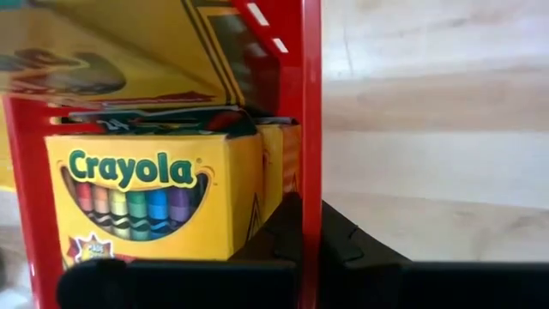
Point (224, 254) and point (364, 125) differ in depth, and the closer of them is point (224, 254).
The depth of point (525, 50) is 158 mm.
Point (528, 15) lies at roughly 157 mm from the camera.
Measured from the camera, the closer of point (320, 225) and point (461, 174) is point (320, 225).
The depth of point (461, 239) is 178 mm.
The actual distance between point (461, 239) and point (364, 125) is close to 96 mm.
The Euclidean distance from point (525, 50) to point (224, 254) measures 196 mm.
